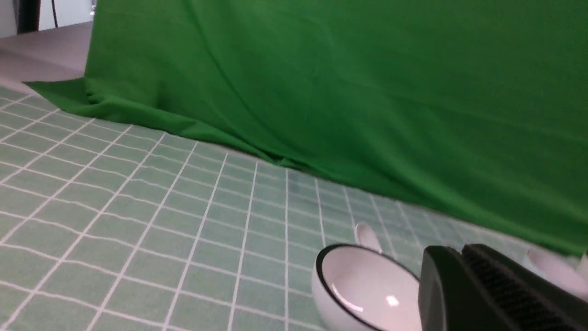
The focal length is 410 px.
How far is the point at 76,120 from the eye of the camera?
548 mm

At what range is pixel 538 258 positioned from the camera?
0.657 metres

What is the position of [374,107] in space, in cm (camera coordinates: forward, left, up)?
(63.6, -12.1, 9.7)

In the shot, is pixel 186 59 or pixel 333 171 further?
pixel 333 171

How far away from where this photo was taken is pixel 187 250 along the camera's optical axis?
39.1 cm

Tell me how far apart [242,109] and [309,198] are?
173 mm

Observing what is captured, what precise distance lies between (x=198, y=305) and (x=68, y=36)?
2.448ft

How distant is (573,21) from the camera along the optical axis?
2.004ft

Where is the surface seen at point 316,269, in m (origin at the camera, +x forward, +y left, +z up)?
(0.343, -0.017, -0.082)

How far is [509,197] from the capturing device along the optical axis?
0.700m

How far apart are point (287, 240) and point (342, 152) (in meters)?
0.237

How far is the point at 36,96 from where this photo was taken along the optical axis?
572 mm

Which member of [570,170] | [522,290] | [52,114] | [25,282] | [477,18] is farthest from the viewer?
[570,170]

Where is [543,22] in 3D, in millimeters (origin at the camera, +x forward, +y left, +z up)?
(609, -362, 217)

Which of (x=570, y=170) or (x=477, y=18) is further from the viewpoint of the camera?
(x=570, y=170)

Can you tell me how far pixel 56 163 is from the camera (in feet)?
1.453

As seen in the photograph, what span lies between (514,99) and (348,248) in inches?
16.88

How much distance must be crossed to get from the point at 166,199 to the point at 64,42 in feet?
1.794

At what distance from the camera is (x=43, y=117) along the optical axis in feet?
1.716

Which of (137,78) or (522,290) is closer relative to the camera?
(522,290)

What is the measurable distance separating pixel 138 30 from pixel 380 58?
348 millimetres

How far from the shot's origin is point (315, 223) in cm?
52.5

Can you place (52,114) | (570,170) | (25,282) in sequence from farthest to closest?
(570,170)
(52,114)
(25,282)
